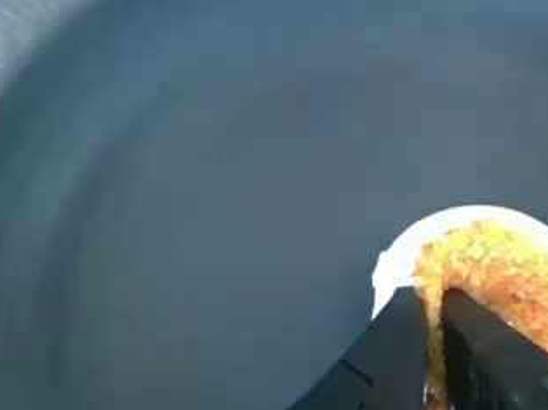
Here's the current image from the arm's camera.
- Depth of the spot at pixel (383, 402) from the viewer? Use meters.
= 0.062
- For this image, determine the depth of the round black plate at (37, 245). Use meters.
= 0.129
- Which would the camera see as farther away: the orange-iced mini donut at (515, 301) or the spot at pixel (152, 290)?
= spot at pixel (152, 290)
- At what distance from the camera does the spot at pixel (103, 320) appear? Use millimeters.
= 131
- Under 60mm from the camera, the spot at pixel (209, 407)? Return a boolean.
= False
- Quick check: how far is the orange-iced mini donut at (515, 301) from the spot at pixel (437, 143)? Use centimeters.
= 5.2
